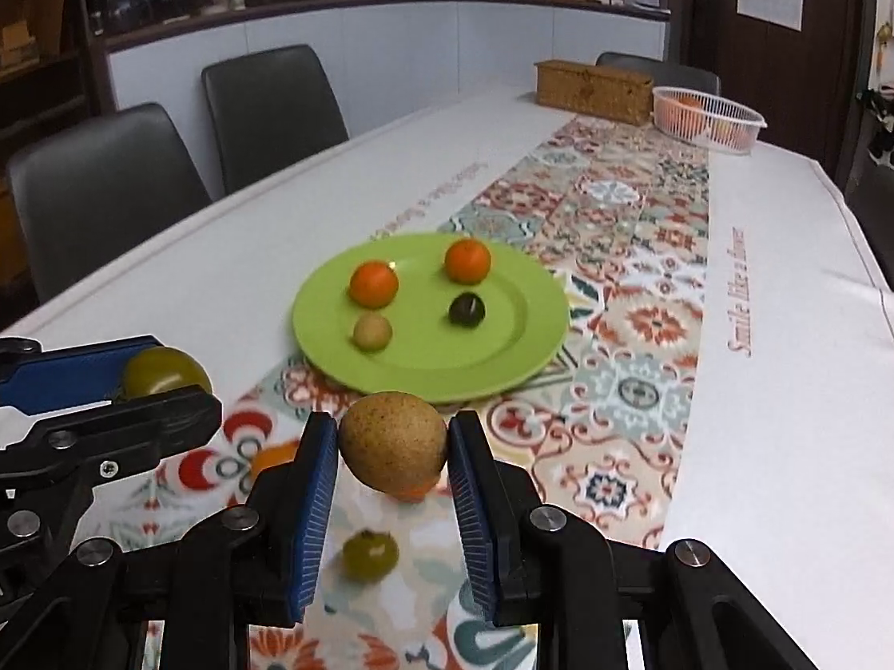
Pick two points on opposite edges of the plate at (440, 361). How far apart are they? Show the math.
Actual size ≈ 21.4 cm
Opposite edges: (296, 297), (565, 335)
Size in the image = √((565 - 296)² + (335 - 297)²) = 272 px
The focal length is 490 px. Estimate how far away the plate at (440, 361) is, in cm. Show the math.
Depth = focal length × actual size / size in the image = 490 × 21.4 / 272 = 38.6 cm
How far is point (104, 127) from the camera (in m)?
0.800
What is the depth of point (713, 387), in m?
0.313
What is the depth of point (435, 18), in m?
1.740
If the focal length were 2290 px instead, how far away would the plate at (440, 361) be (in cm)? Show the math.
Depth = focal length × actual size / size in the image = 2290 × 21.4 / 272 = 180.2 cm
